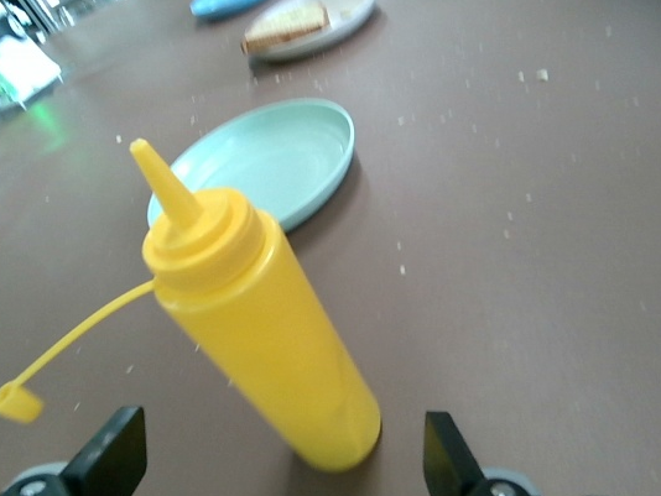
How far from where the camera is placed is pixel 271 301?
0.152m

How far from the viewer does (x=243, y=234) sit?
0.144m

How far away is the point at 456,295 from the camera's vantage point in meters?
0.282

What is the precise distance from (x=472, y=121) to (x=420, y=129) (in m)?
0.043

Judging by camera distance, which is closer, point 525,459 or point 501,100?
point 525,459

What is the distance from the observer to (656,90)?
34.4 cm

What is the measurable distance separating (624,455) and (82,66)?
3.913ft

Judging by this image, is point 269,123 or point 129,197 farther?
point 129,197

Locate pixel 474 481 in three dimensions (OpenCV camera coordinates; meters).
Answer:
(0.034, 0.055, 0.113)

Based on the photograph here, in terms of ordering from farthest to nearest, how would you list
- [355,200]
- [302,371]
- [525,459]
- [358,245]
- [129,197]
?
1. [129,197]
2. [355,200]
3. [358,245]
4. [525,459]
5. [302,371]

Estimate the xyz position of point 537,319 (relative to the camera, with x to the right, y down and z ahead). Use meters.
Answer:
(0.109, 0.038, 0.253)

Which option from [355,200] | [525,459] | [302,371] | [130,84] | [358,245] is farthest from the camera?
[130,84]

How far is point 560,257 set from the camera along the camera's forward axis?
275 millimetres

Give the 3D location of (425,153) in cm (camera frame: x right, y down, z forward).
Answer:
(7.6, -7.6, 38.6)

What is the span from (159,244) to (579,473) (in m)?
0.190

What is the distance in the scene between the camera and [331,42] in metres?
0.608

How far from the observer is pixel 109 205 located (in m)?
0.522

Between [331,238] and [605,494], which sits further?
[331,238]

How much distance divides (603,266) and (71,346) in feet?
1.240

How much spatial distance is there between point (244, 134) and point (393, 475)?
371mm

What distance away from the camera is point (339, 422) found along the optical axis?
204 mm

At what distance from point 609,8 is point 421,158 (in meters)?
0.248

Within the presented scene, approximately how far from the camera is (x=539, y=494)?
0.198 meters
